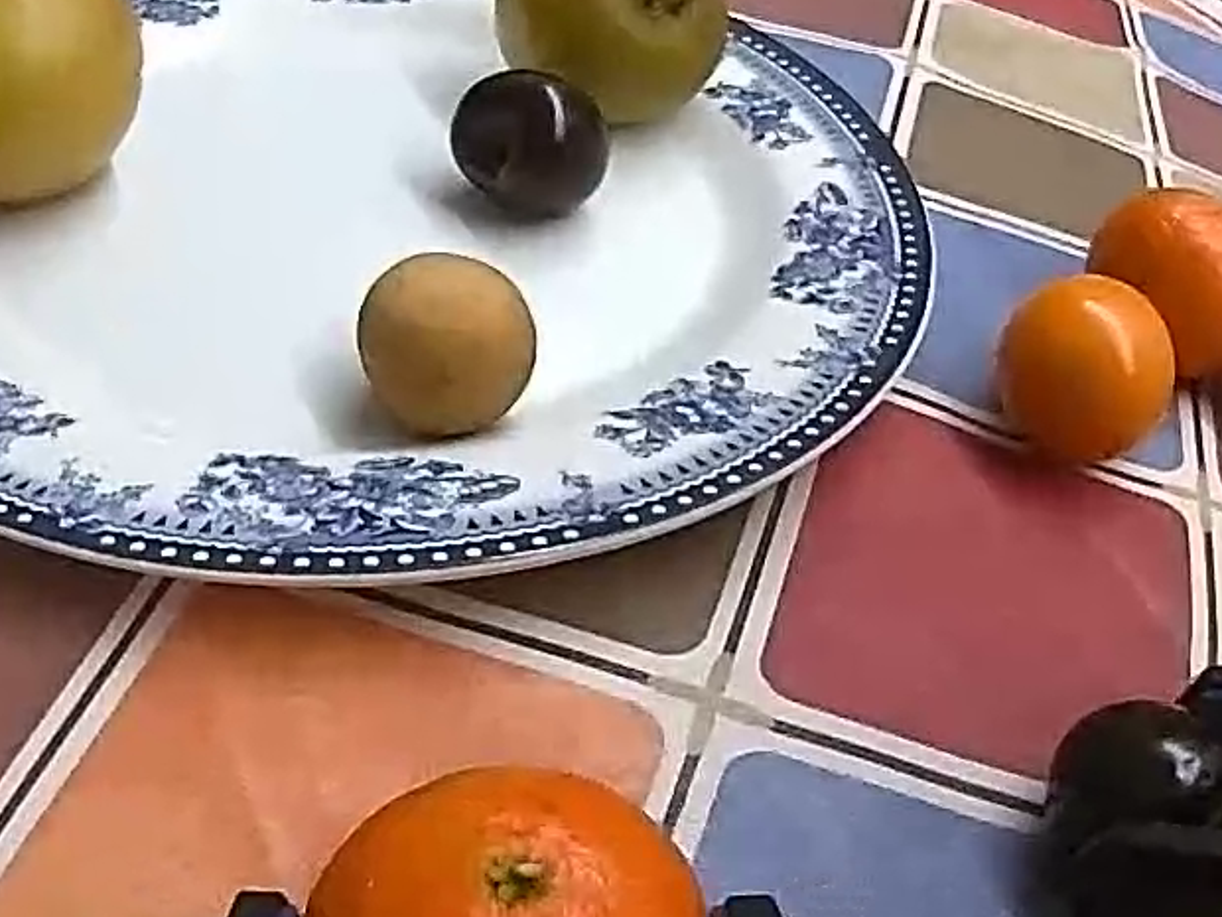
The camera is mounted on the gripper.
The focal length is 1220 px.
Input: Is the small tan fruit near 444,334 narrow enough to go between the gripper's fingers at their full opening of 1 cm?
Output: no
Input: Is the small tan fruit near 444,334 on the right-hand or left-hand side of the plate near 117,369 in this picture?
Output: right
